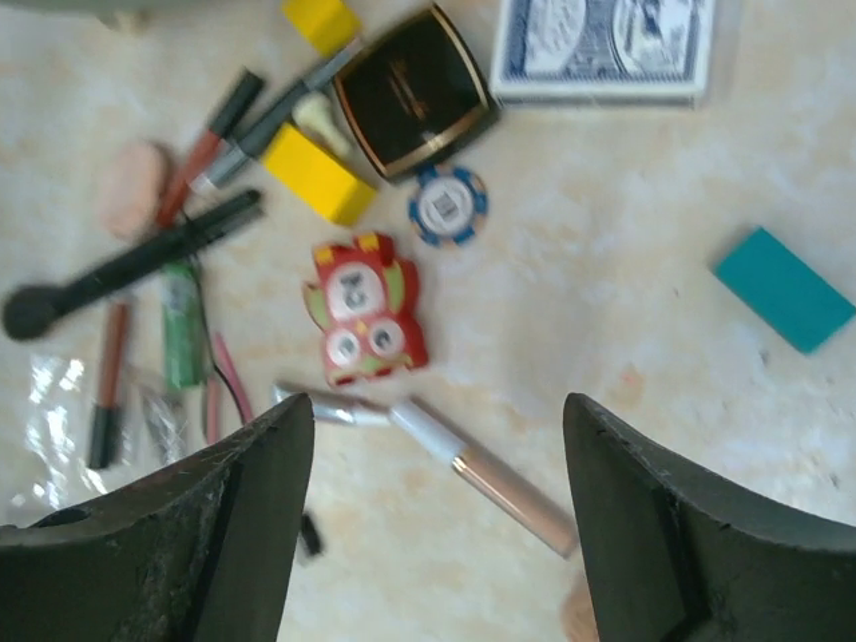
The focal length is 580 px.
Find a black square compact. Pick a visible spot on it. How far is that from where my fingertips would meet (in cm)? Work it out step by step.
Where the fingertips would meet: pixel (438, 405), depth: about 14.9 cm
Black square compact: pixel (412, 92), depth: about 26.9 cm
Ahead = object depth - fingertip depth = 26.9 - 14.9 = 12.0 cm
Right of the fingertips: about -1.5 cm
Down from the fingertips: about -12.8 cm
Distance = sqrt(ahead^2 + right^2 + down^2) = sqrt(12.0^2 + (-1.5)^2 + (-12.8)^2) = 17.6 cm
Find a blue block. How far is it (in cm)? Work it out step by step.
Location: (777, 286)
Opposite edges: (735, 248), (832, 334)
Apparent size = sqrt((832 - 735)^2 + (334 - 248)^2) = 130 px
Actual size: about 4.9 cm
Depth = focal length * actual size / apparent size = 580 * 4.9 / 130 = 21.9 cm
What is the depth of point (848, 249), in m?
0.232
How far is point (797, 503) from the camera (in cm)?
23.6
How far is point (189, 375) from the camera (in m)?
0.314
